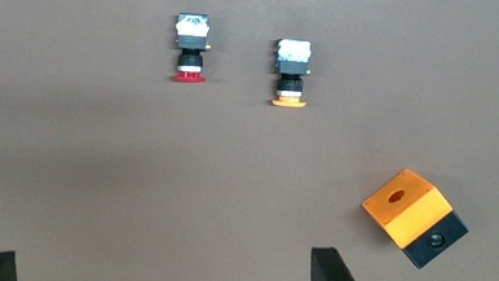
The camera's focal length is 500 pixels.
1. Along the approach axis only, how far from the fingertips to the button at 190,44? Give it in cm. No need to be exact. Format: JSON
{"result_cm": 41}
2. alignment move for the button at 190,44? Give it in cm. No need to be exact. Format: JSON Use signs: + is right and up.
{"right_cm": 1, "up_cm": 5}
